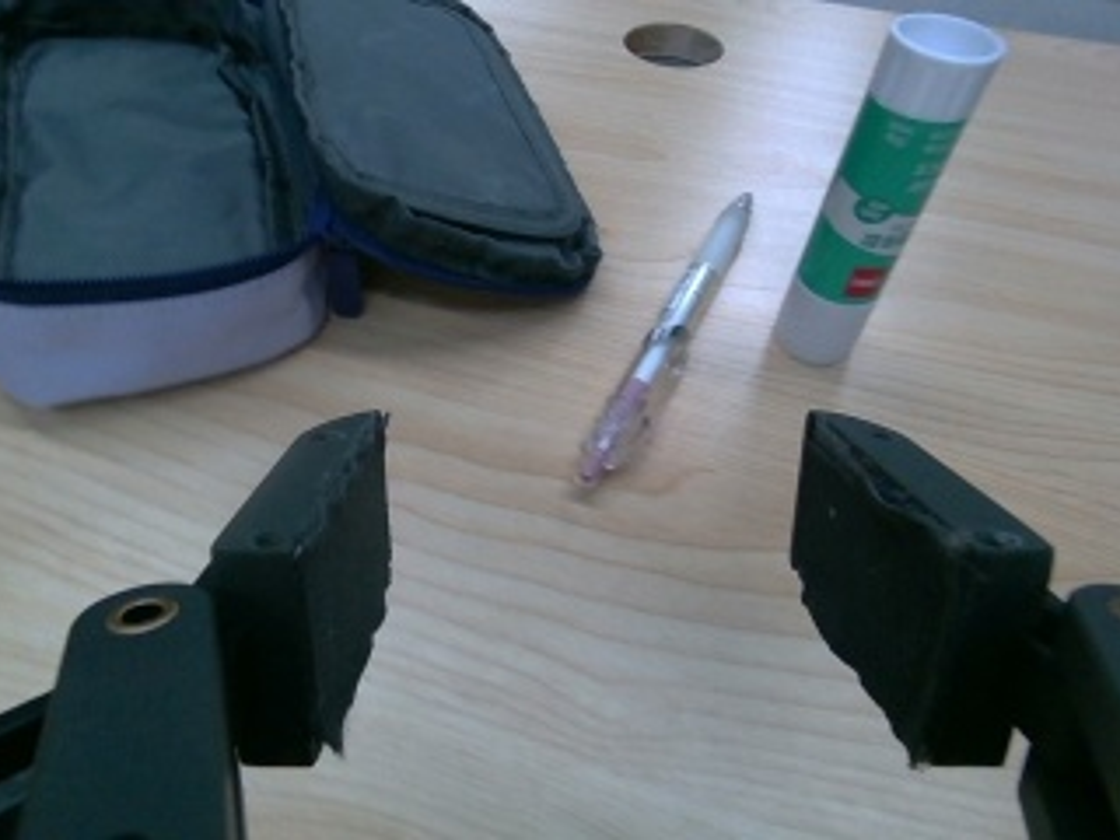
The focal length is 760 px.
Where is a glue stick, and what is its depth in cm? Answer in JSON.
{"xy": [943, 50], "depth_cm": 17.8}
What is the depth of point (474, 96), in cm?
28.7
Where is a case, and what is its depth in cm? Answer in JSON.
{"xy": [159, 155], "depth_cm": 27.9}
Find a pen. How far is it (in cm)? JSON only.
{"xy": [649, 383], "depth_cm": 22.1}
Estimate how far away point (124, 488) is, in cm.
20.1
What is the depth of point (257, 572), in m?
0.068
